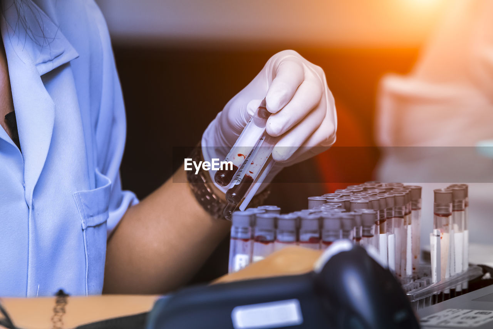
> Estimate the camera's range to the rack of test tubes at (372, 228). Answer in cm. Just the number.
44.2
> What's the distance from my viewpoint to the white latex glove at (286, 107), in cm? Just the number.
48.0
> Need depth of the surface at (444, 146) from the camera. Answer in cm. Just the number.
54.2
